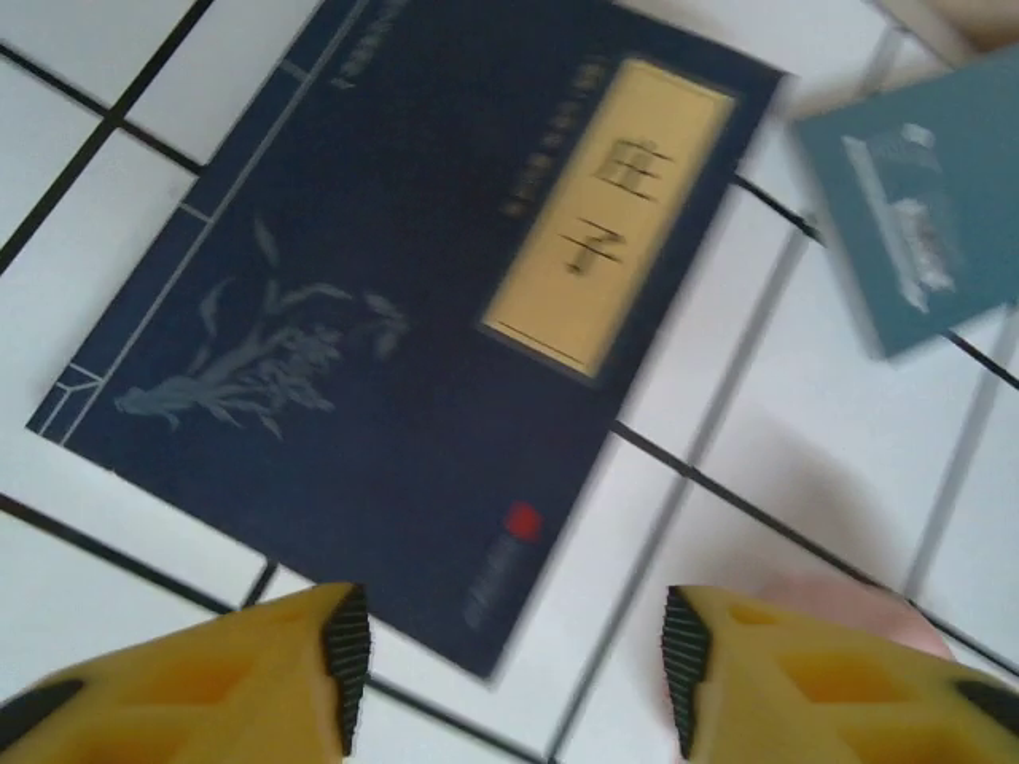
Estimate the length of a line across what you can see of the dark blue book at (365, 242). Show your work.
Actual span ≈ 12.6 cm
Edges: (211, 165), (633, 375)
Span in pixels = sqrt((633 - 211)^2 + (375 - 165)^2) = 471 px
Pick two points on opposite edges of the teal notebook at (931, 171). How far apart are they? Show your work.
Actual span ≈ 8.6 cm
Edges: (903, 89), (980, 313)
Span in pixels = sqrt((980 - 903)^2 + (313 - 89)^2) = 237 px
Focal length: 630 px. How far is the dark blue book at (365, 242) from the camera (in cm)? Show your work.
Distance = focal length * actual span / span in pixels = 630 * 12.6 / 471 = 16.9 cm
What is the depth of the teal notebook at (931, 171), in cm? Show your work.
Distance = focal length * actual span / span in pixels = 630 * 8.6 / 237 = 22.9 cm
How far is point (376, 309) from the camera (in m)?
0.165
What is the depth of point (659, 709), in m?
0.197
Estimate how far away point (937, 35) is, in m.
0.248
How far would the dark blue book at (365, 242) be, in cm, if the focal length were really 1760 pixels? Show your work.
Distance = focal length * actual span / span in pixels = 1760 * 12.6 / 471 = 47.1 cm
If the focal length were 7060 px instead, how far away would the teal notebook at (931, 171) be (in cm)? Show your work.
Distance = focal length * actual span / span in pixels = 7060 * 8.6 / 237 = 256.2 cm
